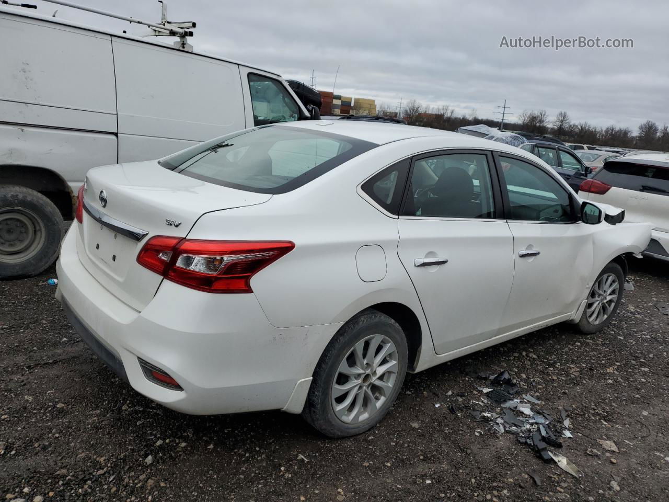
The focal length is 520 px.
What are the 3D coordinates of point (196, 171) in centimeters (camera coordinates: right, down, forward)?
(-78, -45, 295)

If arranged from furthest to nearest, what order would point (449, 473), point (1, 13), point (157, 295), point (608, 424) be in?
point (1, 13), point (608, 424), point (449, 473), point (157, 295)

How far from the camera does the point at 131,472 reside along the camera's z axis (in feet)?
7.89

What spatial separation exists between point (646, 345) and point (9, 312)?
5298 mm

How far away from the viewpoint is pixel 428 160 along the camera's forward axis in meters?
3.03

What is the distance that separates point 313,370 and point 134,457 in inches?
37.9

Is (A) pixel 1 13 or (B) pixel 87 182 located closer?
(B) pixel 87 182

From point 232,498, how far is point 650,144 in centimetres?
7319

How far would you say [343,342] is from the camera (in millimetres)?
2516

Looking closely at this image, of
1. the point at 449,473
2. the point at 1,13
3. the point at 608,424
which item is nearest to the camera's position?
the point at 449,473

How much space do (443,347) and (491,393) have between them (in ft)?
2.15

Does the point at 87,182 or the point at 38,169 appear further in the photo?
the point at 38,169

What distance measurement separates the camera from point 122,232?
2.40 meters

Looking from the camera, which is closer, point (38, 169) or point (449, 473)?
point (449, 473)

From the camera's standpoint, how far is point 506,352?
4.21 m

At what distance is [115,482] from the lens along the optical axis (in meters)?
2.33

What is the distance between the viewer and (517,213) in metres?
3.50

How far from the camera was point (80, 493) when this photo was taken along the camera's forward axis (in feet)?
7.39

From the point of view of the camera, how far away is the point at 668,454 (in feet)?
9.95

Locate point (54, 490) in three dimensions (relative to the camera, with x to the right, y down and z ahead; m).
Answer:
(-1.21, 1.03, 2.25)

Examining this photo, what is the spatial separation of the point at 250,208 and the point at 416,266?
961 mm

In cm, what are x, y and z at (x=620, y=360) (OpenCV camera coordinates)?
(235, 90, 430)

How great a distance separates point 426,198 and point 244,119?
3535 millimetres
